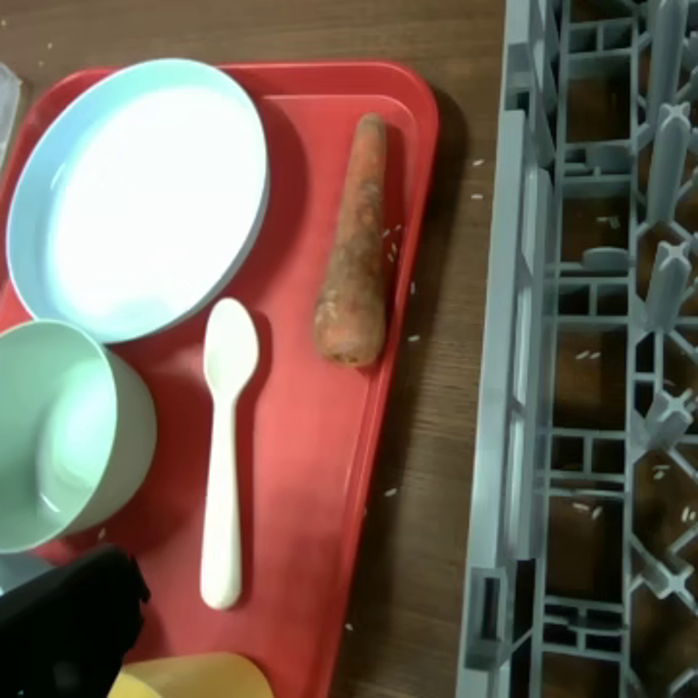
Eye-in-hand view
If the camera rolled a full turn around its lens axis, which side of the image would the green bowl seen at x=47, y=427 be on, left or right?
left

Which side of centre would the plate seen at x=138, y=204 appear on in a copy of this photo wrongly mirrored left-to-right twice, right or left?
left

